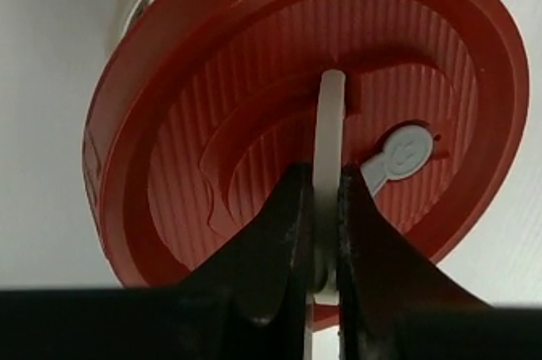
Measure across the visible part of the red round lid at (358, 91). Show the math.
True size: about 10.7 cm
Opposite edges: (88, 116), (526, 76)
Size in the image = sqrt((526 - 88)^2 + (116 - 76)^2) = 440 px
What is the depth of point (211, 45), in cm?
12.7
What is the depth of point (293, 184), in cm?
12.7
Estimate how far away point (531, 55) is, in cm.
26.8
